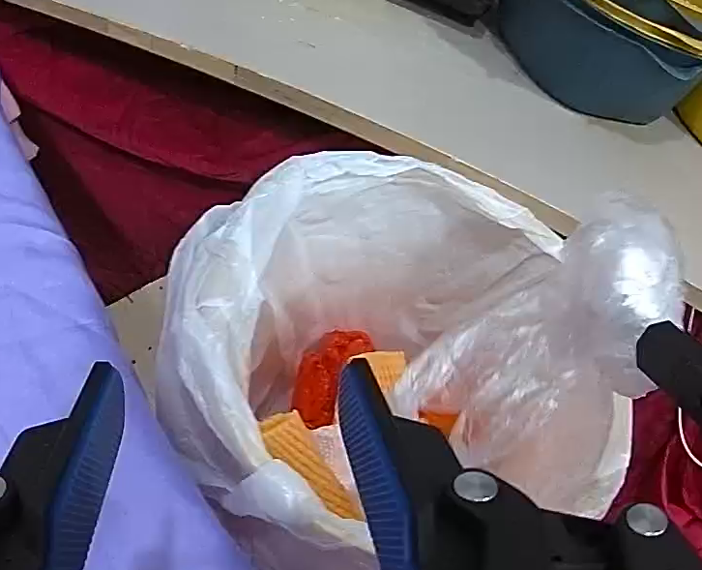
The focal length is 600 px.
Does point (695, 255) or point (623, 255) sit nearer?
point (623, 255)

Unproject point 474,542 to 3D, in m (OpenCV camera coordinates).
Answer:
(0.019, 0.036, 0.078)

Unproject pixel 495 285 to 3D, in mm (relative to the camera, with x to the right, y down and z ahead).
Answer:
(102, 2, 412)

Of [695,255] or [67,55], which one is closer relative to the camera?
[695,255]

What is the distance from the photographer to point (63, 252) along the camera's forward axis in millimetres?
304

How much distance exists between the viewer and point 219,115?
20.21 inches

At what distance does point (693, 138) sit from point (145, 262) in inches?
25.37

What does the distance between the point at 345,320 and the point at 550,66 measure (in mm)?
278

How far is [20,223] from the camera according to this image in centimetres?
30.3

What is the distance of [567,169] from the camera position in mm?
421

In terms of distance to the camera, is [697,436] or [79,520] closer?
[79,520]

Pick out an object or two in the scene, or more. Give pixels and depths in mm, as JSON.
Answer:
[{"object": "lined waste bin", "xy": [226, 285], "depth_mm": 278}]

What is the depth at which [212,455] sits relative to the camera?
9.96 inches

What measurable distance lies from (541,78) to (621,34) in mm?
97

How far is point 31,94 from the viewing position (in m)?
0.527

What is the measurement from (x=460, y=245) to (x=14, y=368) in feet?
0.956

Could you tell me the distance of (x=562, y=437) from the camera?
355mm

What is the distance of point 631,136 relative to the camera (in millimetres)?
495
